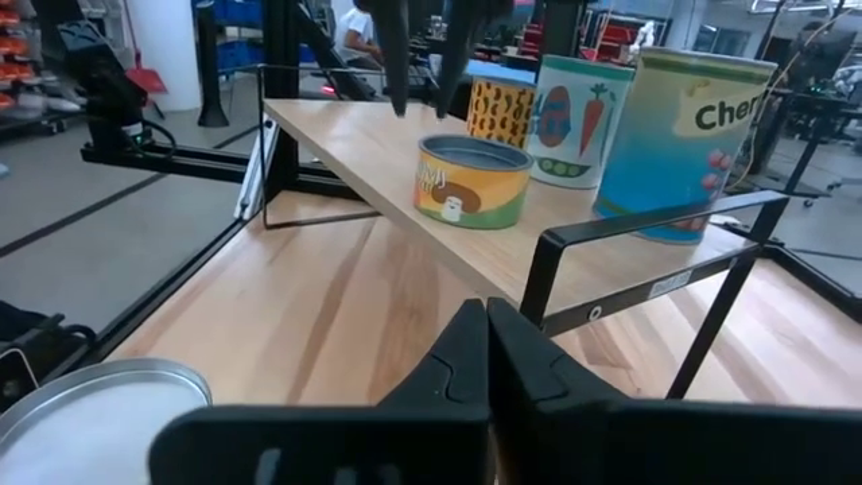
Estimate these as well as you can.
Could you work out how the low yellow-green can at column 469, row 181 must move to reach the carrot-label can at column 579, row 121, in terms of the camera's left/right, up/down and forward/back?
Right 8 centimeters, up 5 centimeters, forward 8 centimeters.
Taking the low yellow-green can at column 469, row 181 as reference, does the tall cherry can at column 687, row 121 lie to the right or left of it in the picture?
Right.
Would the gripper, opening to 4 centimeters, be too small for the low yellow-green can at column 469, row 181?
Yes.
